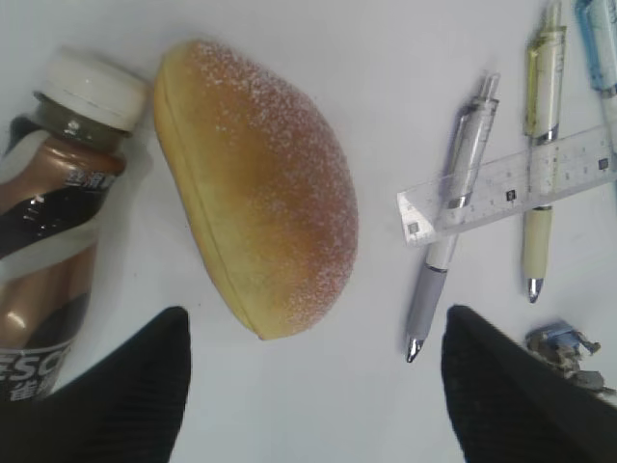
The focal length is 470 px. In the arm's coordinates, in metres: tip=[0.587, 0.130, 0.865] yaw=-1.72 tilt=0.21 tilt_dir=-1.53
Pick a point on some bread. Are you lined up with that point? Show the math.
Bread: at (255, 158)
Going straight down, the gripper lands at: (289, 268)
Offset right in the image ≈ -0.011 m
Offset up in the image ≈ 0.037 m
Image right, in the arm's axes = (cos(yaw), sin(yaw)) = (cos(-1.72), sin(-1.72)) = (-0.149, -0.989)
Image up, in the arm's axes = (-sin(yaw), cos(yaw)) = (0.989, -0.149)
Move = offset right × image right + offset up × image up = -0.011 × (-0.149, -0.989) + 0.037 × (0.989, -0.149) = (0.038, 0.005) m
New position = tip + move = (0.587, 0.130) + (0.038, 0.005) = (0.625, 0.135) m
Length of the move = √(0.038² + 0.005²) = 0.038 m
Lined up (within 0.02 m)? 0.038 ≥ 0.02, so no
